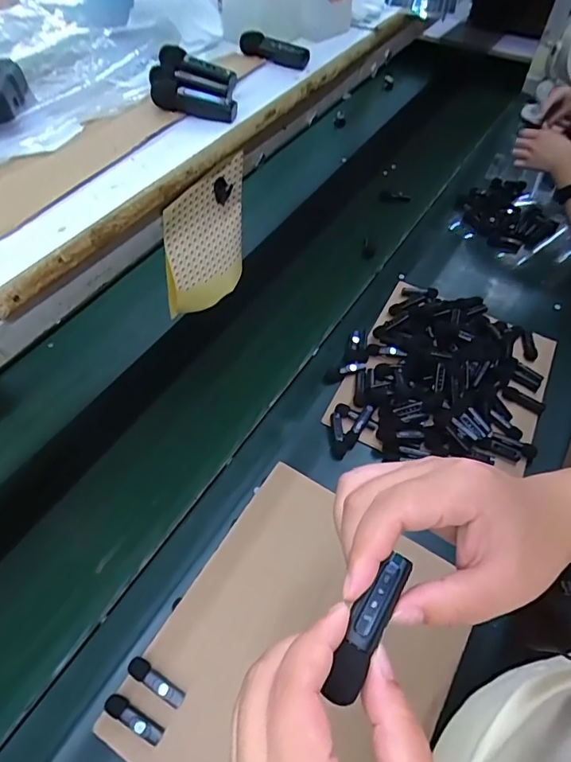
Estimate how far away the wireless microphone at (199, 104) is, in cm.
36.8
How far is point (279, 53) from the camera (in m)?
0.43
